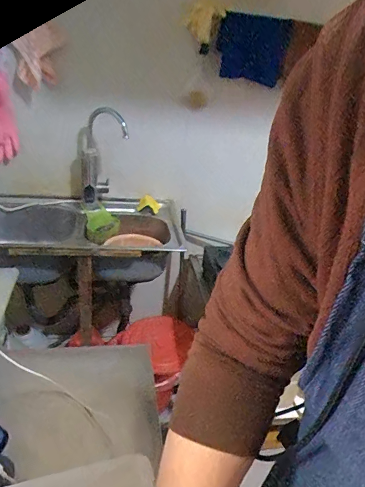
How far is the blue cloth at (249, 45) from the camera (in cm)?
134.7
